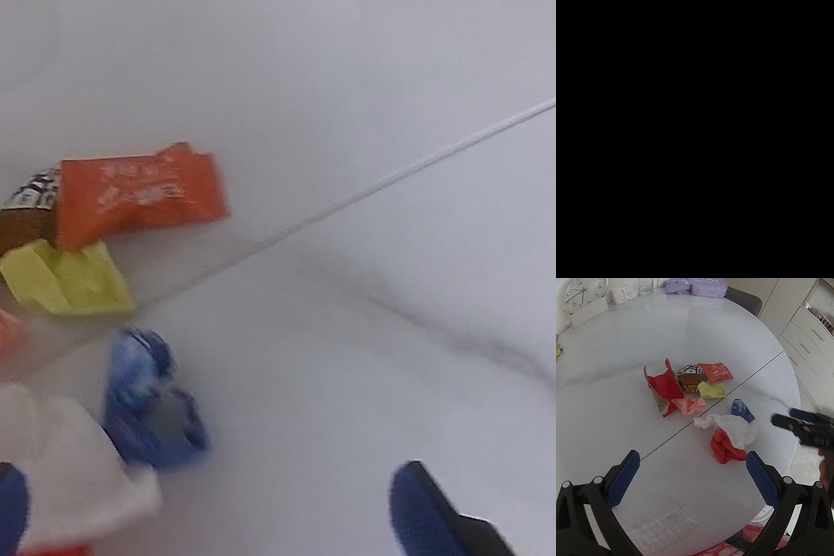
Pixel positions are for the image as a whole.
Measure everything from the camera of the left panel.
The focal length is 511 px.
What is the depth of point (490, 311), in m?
0.18
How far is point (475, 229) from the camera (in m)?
0.19
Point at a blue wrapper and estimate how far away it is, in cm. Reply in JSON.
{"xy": [146, 400], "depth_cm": 18.1}
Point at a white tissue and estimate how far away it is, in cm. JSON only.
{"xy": [43, 459], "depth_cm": 16.8}
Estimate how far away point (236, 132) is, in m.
0.25
